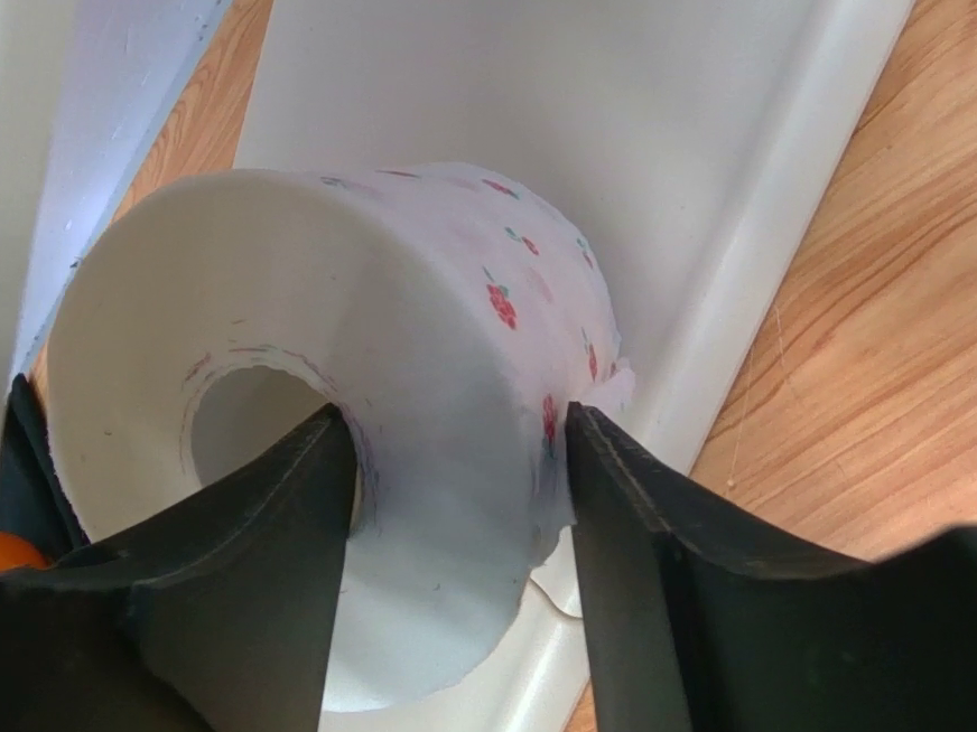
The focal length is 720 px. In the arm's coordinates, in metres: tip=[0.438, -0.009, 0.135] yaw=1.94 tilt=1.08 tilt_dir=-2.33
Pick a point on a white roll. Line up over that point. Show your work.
White roll: at (426, 294)
Going straight down, the gripper lands at: (456, 425)
Gap right in the picture ≈ 0.013 m, ignoring height (the point only appears left of the landing spot because of the viewpoint)
Gap up in the picture ≈ 0.024 m
Picture right, in the arm's axes = (cos(yaw), sin(yaw)) = (cos(1.94), sin(1.94)) = (-0.361, 0.933)
Picture up, in the arm's axes = (-sin(yaw), cos(yaw)) = (-0.933, -0.361)
Move = gap right × picture right + gap up × picture up = 0.013 × (-0.361, 0.933) + 0.024 × (-0.933, -0.361) = (-0.027, 0.003) m
Target = tip + move = (0.438, -0.009) + (-0.027, 0.003) = (0.411, -0.006) m
Length of the move = √((-0.027)² + 0.003²) = 0.027 m
Already lined up (within 0.02 m)? 0.027 ≥ 0.02, so no
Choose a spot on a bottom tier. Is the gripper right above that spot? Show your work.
Bottom tier: at (695, 93)
Going straight down, the gripper lands at: (456, 425)
Gap right in the picture ≈ 0.017 m
Gap up in the picture ≈ 0.093 m
Picture right, in the arm's axes = (cos(yaw), sin(yaw)) = (cos(1.94), sin(1.94)) = (-0.361, 0.933)
Picture up, in the arm's axes = (-sin(yaw), cos(yaw)) = (-0.933, -0.361)
Move = gap right × picture right + gap up × picture up = 0.017 × (-0.361, 0.933) + 0.093 × (-0.933, -0.361) = (-0.093, -0.018) m
Target = tip + move = (0.438, -0.009) + (-0.093, -0.018) = (0.345, -0.027) m
Length of the move = √((-0.093)² + (-0.018)²) = 0.095 m
Lined up (within 0.02 m)? 0.095 ≥ 0.02, so no
